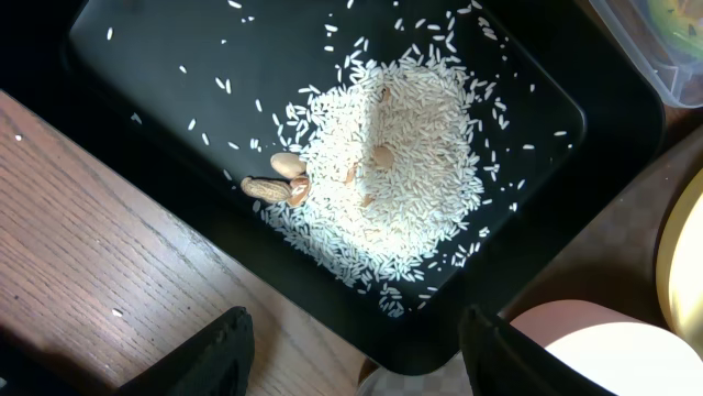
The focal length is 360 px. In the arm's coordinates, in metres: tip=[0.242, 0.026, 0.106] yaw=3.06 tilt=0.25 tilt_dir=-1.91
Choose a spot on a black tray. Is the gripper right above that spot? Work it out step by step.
Black tray: pixel (594, 99)
Spot straight below the gripper: (339, 214)
Error right in the picture ≈ 0.135 m
Error up in the picture ≈ 0.065 m
Picture right, in the arm's axes = (cos(yaw), sin(yaw)) = (cos(3.06), sin(3.06)) = (-0.997, 0.082)
Picture up, in the arm's axes = (-sin(yaw), cos(yaw)) = (-0.082, -0.997)
Move = error right × picture right + error up × picture up = 0.135 × (-0.997, 0.082) + 0.065 × (-0.082, -0.997) = (-0.140, -0.054) m
Goal = tip + move = (0.242, 0.026) + (-0.140, -0.054) = (0.102, -0.028) m
Length of the move = √((-0.140)² + (-0.054)²) = 0.150 m
Lined up (within 0.02 m)? 0.150 ≥ 0.02, so no
